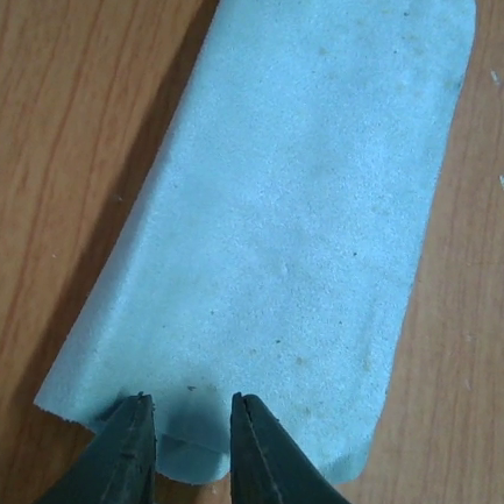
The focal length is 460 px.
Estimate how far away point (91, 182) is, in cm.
10.1
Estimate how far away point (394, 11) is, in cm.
12.4
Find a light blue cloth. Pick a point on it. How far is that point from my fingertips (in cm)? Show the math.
Where the fingertips would meet: at (192, 424), depth ≈ 9.5 cm
Light blue cloth: at (257, 276), depth ≈ 10.6 cm
Forward = object depth - fingertip depth = 10.6 - 9.5 = 1.1 cm
Right of the fingertips ≈ 1.5 cm
Down from the fingertips ≈ -3.0 cm
Total distance = sqrt(forward^2 + right^2 + down^2) = sqrt(1.1^2 + 1.5^2 + (-3.0)^2) = 3.5 cm
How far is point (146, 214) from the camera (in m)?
0.10
